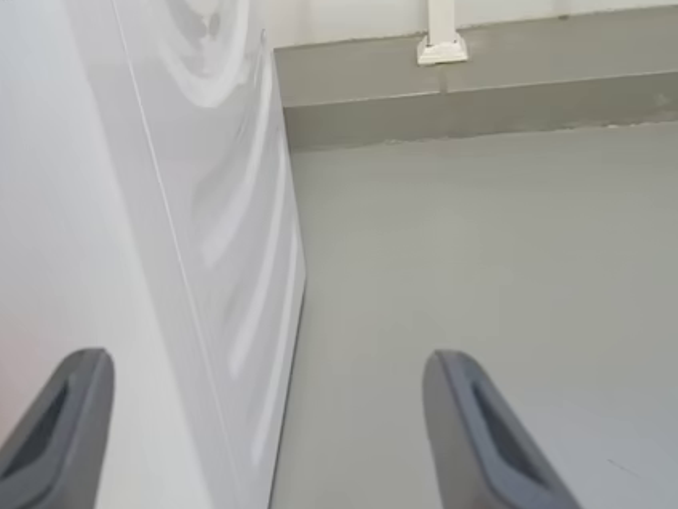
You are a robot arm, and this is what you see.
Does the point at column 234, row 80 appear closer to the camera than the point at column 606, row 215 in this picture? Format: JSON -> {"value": true}
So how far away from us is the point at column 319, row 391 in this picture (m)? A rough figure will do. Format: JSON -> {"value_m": 0.72}
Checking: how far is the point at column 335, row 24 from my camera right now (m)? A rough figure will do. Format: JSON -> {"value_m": 1.13}
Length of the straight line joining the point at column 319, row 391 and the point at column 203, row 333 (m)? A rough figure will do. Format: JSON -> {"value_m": 0.28}
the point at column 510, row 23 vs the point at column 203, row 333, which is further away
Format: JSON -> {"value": "point at column 510, row 23"}
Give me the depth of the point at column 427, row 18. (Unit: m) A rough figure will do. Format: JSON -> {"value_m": 1.07}
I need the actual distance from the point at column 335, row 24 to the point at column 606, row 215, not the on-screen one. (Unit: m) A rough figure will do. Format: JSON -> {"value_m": 0.47}
